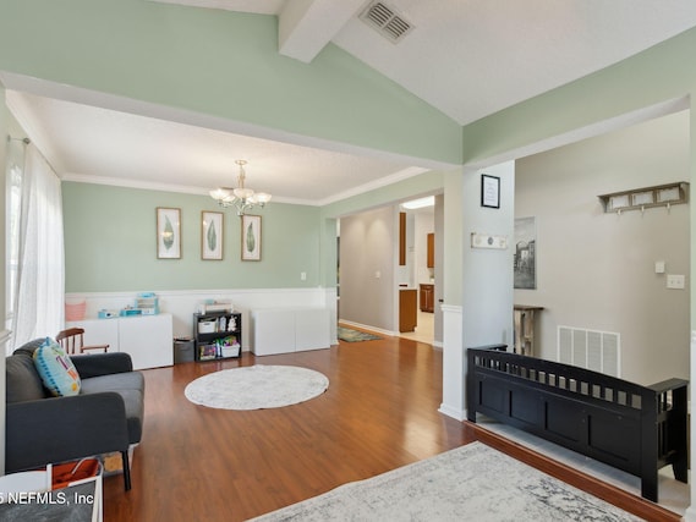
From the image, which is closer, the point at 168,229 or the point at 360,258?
the point at 168,229

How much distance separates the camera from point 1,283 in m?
1.79

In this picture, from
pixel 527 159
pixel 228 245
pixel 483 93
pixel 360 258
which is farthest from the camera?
pixel 360 258

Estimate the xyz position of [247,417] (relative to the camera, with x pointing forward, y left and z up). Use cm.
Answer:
(331, 90, -140)

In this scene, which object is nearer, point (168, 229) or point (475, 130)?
point (475, 130)

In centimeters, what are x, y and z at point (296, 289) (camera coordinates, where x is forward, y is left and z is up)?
(656, 91, -50)

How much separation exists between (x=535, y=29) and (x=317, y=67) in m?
1.36

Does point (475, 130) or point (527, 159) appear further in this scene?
point (527, 159)

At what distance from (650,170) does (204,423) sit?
4931 millimetres

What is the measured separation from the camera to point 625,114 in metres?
2.20

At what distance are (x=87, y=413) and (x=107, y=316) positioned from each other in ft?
10.4

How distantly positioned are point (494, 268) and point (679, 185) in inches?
74.7

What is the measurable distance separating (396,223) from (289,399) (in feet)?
14.6

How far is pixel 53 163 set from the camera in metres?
4.07

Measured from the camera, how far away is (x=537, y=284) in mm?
4730

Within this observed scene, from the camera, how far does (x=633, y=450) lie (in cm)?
219

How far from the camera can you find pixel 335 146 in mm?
2686

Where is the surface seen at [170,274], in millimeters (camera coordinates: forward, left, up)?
(5466, 2621, -199)

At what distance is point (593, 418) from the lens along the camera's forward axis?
238 centimetres

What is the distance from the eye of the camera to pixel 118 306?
5.11 meters

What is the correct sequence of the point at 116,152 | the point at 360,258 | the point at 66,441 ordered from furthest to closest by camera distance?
the point at 360,258 > the point at 116,152 > the point at 66,441

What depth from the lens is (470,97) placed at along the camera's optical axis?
2.89 m

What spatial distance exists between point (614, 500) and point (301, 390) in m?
2.78
